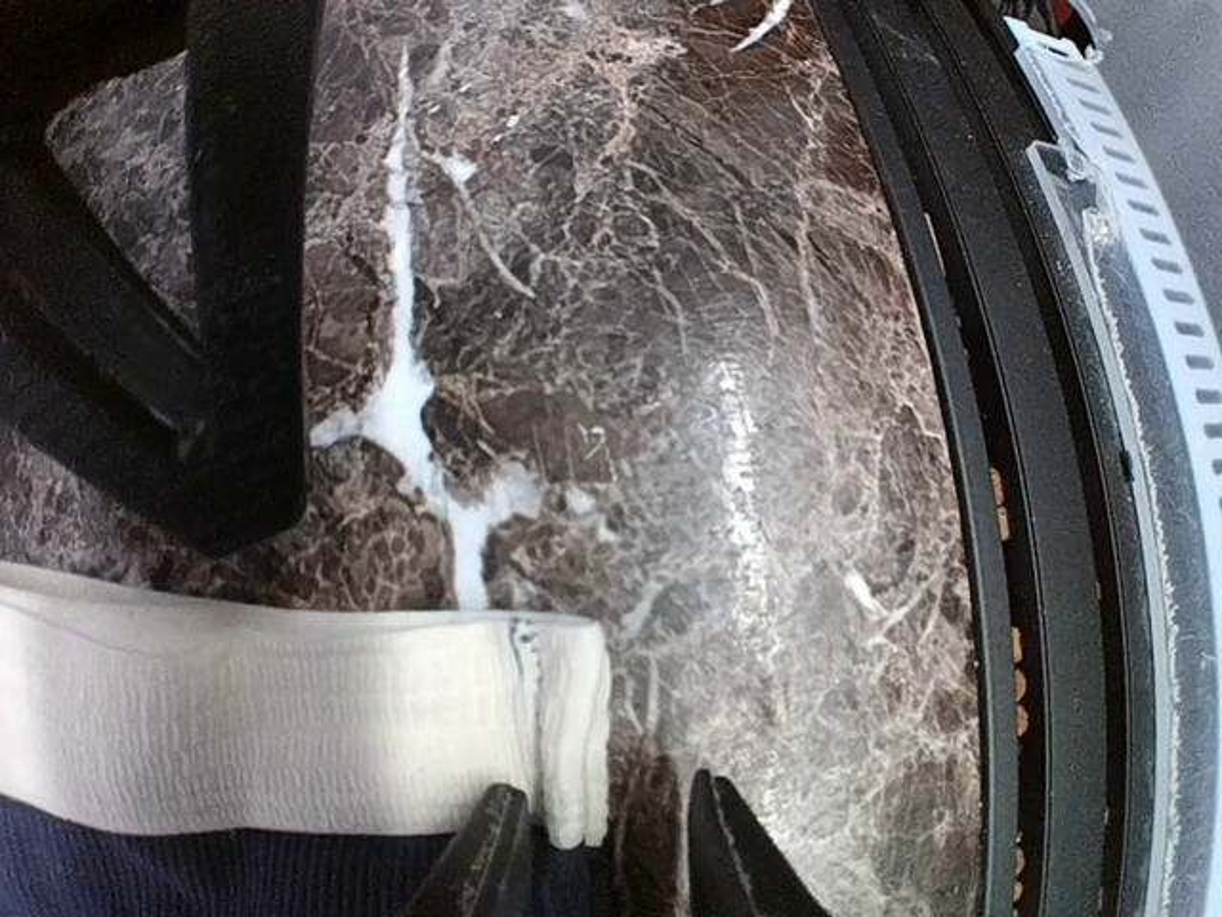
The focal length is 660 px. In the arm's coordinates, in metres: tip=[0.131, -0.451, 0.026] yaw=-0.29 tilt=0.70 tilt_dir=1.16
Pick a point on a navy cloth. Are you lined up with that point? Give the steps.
Navy cloth: at (210, 874)
Where the gripper would land, going straight down: (606, 799)
Offset right in the image ≈ -0.071 m
Offset up in the image ≈ -0.019 m
Image right, in the arm's axes = (cos(yaw), sin(yaw)) = (cos(-0.29), sin(-0.29)) = (0.958, -0.286)
Image up, in the arm's axes = (-sin(yaw), cos(yaw)) = (0.286, 0.958)
Move = offset right * image right + offset up * image up = -0.071 * (0.958, -0.286) + (-0.019) * (0.286, 0.958) = (-0.073, 0.002) m
New position = tip + move = (0.131, -0.451) + (-0.073, 0.002) = (0.058, -0.449) m
Length of the move = sqrt((-0.073)^2 + 0.002^2) = 0.073 m
Lined up (within 0.02 m)? 0.073 >= 0.02, so no
